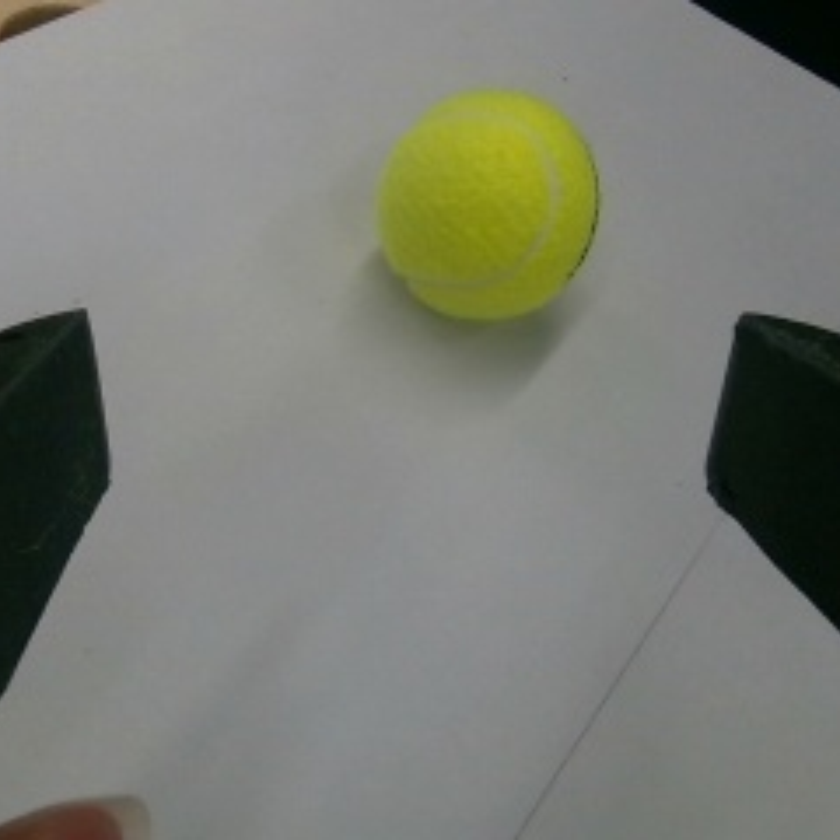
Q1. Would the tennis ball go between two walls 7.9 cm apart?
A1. yep

